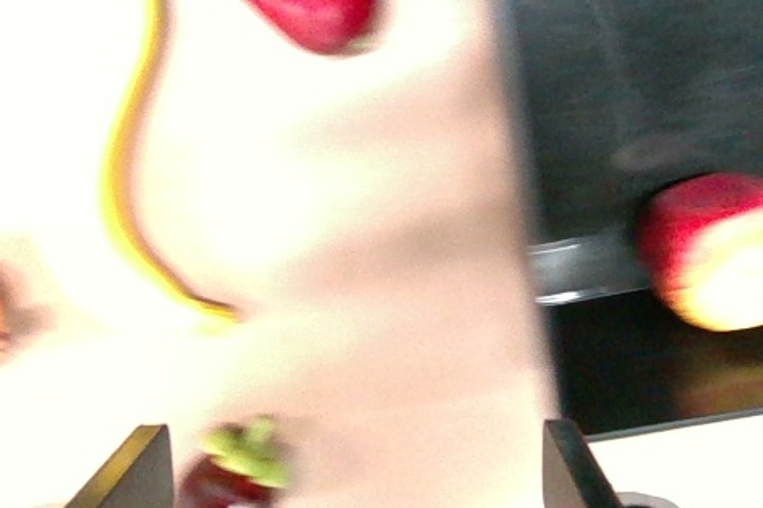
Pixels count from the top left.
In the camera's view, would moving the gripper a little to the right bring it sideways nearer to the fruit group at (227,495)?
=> No.
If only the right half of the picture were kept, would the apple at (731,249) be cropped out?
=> No.
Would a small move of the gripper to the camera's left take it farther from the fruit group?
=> No.
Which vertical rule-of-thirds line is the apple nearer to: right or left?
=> Right.
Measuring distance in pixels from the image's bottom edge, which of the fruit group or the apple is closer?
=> The fruit group.
